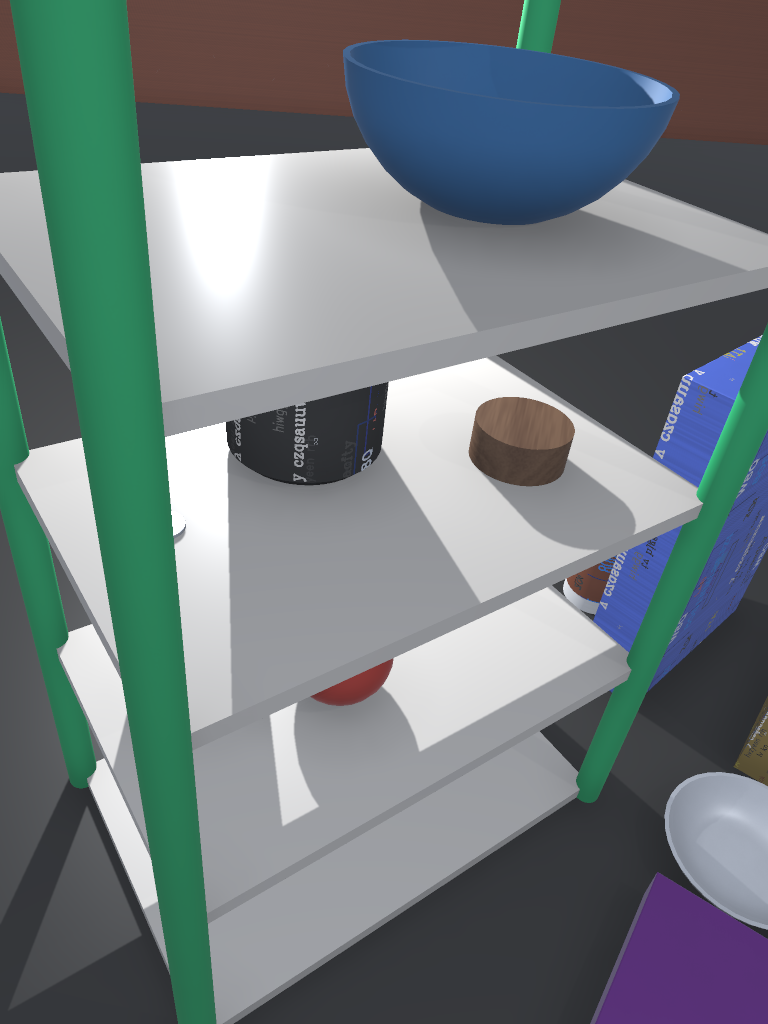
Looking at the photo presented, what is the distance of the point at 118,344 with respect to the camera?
0.173 metres

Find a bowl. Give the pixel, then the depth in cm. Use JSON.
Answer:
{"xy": [502, 137], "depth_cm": 28.4}

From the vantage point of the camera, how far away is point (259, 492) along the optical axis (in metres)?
0.397

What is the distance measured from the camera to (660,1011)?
1.498 ft

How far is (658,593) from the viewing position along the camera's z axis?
47.4cm

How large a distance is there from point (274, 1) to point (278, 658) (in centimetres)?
236.5

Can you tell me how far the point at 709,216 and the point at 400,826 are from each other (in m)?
0.429

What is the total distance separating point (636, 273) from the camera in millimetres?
307

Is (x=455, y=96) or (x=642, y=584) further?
(x=642, y=584)

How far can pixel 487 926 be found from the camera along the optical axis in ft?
1.694

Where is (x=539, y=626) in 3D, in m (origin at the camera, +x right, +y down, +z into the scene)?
(0.105, 0.077, 0.533)

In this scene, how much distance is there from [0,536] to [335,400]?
1.749ft

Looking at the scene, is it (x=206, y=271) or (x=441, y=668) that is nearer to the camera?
(x=206, y=271)

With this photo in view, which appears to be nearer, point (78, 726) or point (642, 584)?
point (78, 726)

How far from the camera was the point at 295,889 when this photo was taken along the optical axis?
1.684 feet

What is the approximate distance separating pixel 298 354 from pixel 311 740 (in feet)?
0.915

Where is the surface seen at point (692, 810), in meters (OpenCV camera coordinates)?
(0.230, 0.223, 0.588)

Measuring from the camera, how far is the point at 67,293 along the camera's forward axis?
167mm
